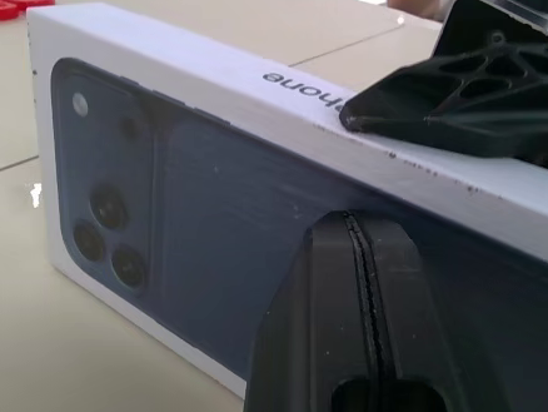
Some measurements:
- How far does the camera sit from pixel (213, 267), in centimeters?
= 14.5
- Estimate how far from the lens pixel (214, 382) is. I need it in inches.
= 6.2
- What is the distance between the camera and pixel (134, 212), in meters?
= 0.156
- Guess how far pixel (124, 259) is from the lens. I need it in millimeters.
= 170
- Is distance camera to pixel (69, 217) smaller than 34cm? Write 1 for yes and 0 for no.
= 1
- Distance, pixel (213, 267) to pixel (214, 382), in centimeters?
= 3.9
